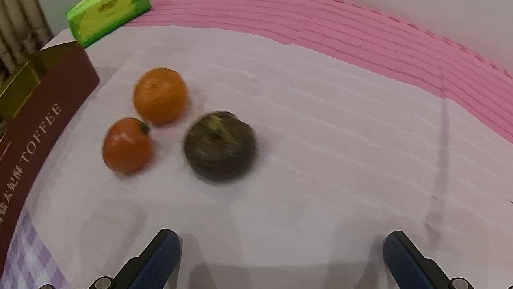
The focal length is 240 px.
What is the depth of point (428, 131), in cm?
15.0
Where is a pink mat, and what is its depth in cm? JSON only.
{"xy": [399, 40], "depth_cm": 21.8}
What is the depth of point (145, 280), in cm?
7.1
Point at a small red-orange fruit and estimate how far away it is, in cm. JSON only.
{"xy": [126, 144], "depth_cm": 11.5}
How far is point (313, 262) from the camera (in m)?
0.107
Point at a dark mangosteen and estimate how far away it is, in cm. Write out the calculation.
Position in the image: (220, 146)
Opposite edges: (199, 175), (240, 120)
Apparent span = √((240 - 199)² + (175 - 120)²) = 69 px
Actual span ≈ 3.6 cm
Depth = focal length · actual span / apparent span = 240 · 3.6 / 69 = 12.5 cm
